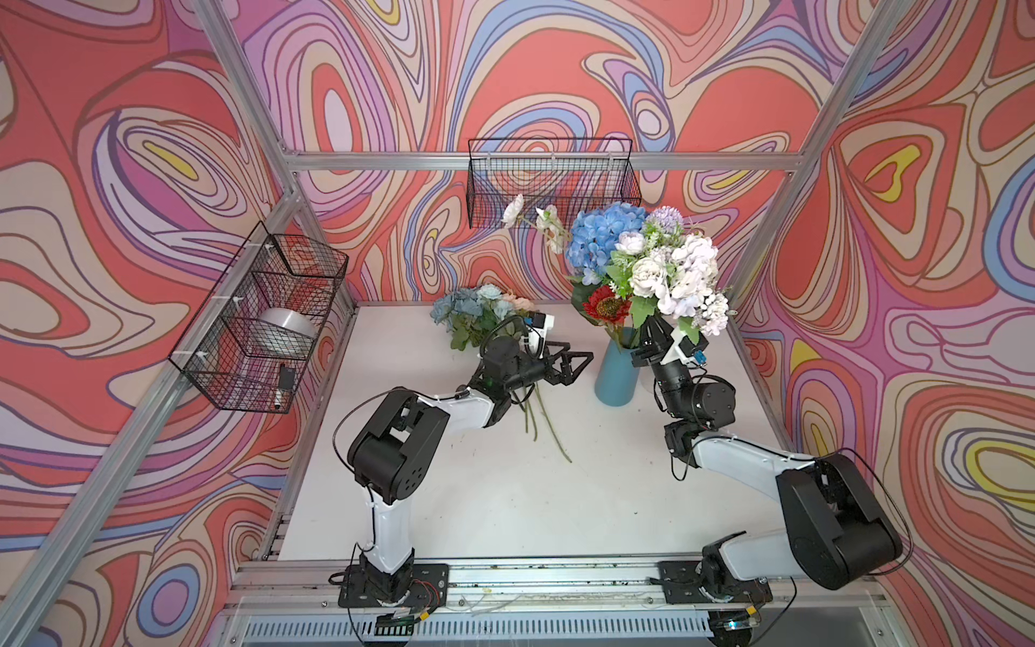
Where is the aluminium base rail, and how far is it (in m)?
(540, 594), 0.738 m
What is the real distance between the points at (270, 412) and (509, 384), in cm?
43.0
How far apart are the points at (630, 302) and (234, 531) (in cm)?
85.0
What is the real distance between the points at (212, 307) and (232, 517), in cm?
39.8
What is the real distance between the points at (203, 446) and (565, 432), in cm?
71.4
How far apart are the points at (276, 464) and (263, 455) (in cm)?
4.6
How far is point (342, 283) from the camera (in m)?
0.92
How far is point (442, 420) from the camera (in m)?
0.53
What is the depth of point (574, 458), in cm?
91.3
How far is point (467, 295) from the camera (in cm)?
111.5
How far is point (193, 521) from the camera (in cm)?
66.2
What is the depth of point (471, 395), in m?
0.68
